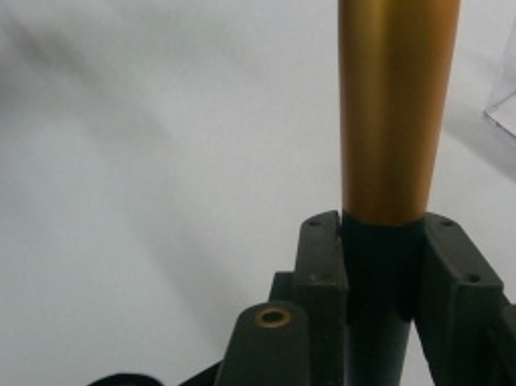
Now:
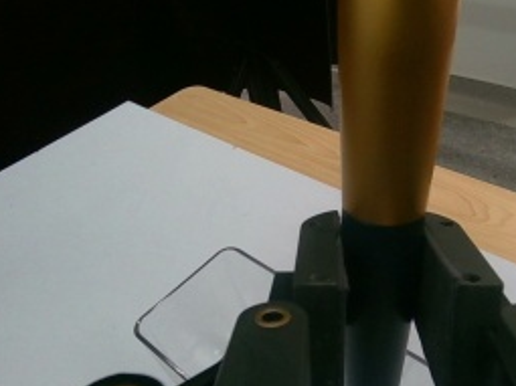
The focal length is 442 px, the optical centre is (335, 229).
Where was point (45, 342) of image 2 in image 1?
[305, 31]
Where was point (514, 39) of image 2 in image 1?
out of view
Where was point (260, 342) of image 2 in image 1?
on the gripper
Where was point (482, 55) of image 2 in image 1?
out of view
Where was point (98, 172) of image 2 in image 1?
out of view
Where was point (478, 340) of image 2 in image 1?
on the gripper
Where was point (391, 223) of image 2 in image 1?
on the gripper
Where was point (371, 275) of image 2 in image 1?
on the gripper
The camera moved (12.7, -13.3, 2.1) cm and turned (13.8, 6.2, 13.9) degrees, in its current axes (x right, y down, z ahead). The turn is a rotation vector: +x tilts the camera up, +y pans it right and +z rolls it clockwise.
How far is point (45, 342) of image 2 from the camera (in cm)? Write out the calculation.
Same point in image 1: (305, 31)
Lens distortion: small
Corrected for the turn = (305, 31) rotated by (-13.8, -6.2, -13.9) degrees = (228, 163)
Disparity in x = 228 - 45 = 183 px
Pixels from centre = 228 - 335 = -107 px
Depth = (focal length × move right - pixels from centre × move ahead) / disparity = (442 × 12.7 - (-107) × 2.1) / 183 = (5613.4 - (-224.7)) / 183 = 5838.1 / 183 = 31.9 cm
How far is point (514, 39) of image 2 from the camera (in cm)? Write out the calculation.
Same point in image 1: out of view, so can't triangulate
Estimated depth ≈ 148.3 cm
